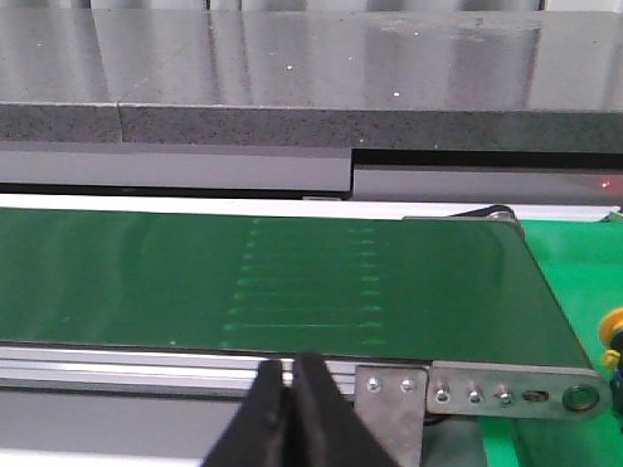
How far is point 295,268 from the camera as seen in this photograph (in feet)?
1.204

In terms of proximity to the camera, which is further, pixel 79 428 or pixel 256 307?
pixel 79 428

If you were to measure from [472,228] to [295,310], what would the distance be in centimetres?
14.9

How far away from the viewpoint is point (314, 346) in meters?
0.302

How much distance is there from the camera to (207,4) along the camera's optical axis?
1.156 m

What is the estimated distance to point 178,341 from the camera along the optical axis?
0.306 metres

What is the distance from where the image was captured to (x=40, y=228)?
1.359ft

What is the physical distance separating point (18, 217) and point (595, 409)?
0.376 meters

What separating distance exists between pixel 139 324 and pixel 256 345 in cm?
6.5

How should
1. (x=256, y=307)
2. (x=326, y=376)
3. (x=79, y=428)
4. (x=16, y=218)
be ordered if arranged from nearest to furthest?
(x=326, y=376), (x=256, y=307), (x=79, y=428), (x=16, y=218)

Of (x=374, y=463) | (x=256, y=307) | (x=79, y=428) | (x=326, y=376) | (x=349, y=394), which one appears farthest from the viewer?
(x=79, y=428)

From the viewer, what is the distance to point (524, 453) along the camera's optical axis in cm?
32.8

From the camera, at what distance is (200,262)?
0.373 meters

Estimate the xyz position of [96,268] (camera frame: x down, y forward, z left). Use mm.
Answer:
(21, 368, 129)

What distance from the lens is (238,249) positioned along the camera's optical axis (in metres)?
0.387

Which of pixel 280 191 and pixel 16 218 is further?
pixel 280 191

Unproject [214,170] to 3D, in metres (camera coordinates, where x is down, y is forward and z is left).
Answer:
(-0.063, 0.614, 0.097)

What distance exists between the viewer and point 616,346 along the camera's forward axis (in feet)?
1.230

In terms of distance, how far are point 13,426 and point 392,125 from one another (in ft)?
1.286

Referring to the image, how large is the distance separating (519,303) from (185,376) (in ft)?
0.589

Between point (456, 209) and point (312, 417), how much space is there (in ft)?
1.733

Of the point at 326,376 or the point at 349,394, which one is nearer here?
the point at 326,376

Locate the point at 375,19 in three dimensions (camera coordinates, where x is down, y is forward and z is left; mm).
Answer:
(-346, 1005, -103)
